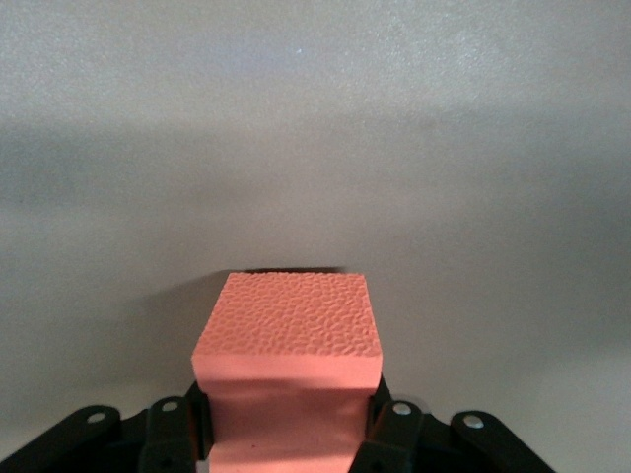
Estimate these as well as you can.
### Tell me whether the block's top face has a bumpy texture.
Yes, it's bumpy.

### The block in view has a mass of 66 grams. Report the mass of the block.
The block has a mass of 66 grams.

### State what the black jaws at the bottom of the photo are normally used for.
Gripping and holding objects

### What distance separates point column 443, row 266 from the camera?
The depth is 0.186 metres.

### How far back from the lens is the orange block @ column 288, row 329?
That's 0.129 metres.

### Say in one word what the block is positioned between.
Fingers

